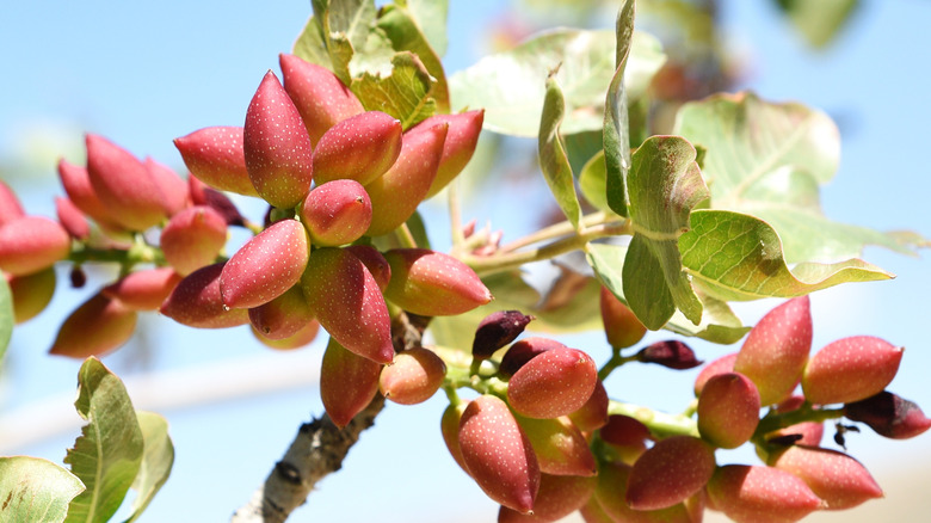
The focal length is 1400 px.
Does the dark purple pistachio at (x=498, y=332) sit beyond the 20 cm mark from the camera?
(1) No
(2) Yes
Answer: (2) Yes
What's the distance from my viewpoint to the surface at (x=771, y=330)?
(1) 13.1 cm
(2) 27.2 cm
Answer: (2) 27.2 cm
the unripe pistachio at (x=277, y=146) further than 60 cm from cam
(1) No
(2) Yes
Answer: (1) No
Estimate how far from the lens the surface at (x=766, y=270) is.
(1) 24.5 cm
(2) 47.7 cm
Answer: (1) 24.5 cm
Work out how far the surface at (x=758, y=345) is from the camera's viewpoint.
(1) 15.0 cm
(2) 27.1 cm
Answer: (2) 27.1 cm
